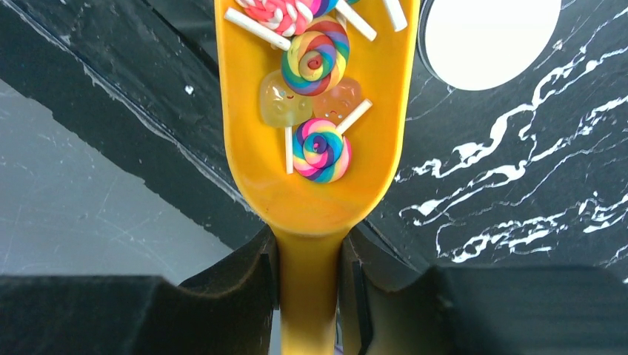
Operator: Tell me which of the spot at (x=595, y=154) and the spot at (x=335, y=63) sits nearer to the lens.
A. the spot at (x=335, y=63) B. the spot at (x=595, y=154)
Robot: A. the spot at (x=335, y=63)
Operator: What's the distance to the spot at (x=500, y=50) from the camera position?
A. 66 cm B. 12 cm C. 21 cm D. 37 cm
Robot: C. 21 cm
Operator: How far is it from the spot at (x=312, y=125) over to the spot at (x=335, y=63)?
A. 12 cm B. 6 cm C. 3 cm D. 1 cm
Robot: C. 3 cm
